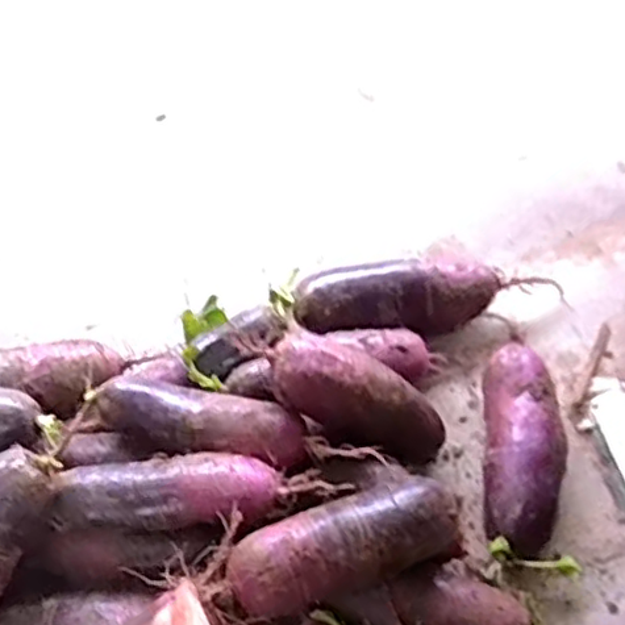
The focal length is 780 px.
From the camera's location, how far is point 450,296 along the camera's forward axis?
2.626 feet

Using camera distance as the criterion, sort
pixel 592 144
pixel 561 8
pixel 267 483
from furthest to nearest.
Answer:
pixel 561 8
pixel 592 144
pixel 267 483

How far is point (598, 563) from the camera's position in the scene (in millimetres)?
689

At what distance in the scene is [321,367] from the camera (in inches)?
25.56

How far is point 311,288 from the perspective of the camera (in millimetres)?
813

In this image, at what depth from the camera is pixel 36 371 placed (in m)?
0.738

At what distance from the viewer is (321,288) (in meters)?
0.791

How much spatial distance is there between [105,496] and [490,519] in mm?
333

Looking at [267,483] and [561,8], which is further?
[561,8]

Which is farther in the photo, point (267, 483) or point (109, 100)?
point (109, 100)

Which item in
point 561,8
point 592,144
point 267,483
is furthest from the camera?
point 561,8

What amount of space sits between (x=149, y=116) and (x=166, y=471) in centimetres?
57.1

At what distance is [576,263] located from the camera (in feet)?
2.921

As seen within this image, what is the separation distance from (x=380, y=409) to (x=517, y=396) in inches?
5.46

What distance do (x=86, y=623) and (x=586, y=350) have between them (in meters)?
0.556

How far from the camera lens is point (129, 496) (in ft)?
2.001

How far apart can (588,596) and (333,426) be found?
0.905ft

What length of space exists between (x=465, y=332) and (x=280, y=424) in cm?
27.0

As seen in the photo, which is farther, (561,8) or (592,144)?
(561,8)

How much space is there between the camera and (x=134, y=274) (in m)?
0.901

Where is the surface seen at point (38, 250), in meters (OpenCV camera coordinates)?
(-0.321, -0.066, 0.924)

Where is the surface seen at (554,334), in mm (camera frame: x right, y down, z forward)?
(246, 30, 821)

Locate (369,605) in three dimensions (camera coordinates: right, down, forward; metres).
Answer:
(0.047, 0.238, 0.601)
